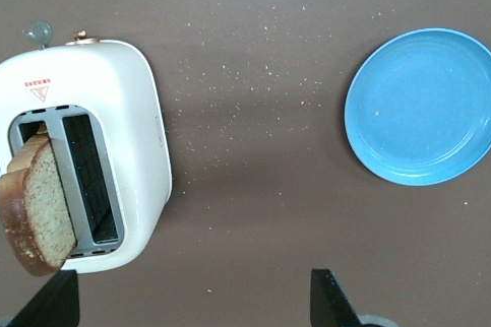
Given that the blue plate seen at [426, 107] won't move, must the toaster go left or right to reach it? Right.
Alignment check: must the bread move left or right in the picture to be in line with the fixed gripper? Right.
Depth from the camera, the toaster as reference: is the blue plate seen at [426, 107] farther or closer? Farther.
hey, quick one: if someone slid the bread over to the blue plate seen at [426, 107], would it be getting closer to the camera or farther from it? Farther.
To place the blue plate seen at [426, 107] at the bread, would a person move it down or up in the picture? Down.
